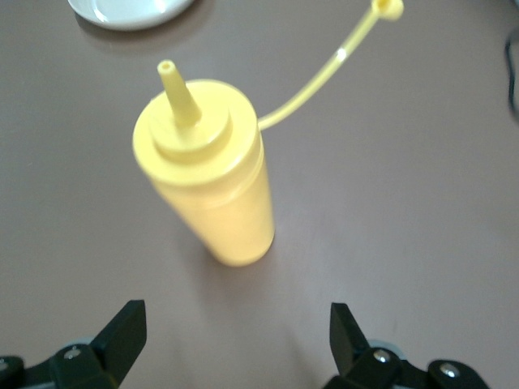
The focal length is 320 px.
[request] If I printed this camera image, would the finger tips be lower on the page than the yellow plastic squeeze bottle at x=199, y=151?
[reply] Yes.
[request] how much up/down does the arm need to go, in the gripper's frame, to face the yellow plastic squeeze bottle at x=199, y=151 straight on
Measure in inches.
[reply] Up 3 inches.
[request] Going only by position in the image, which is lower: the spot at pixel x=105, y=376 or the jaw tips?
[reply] The spot at pixel x=105, y=376.
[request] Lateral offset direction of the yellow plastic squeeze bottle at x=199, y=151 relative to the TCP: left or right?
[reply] Left.
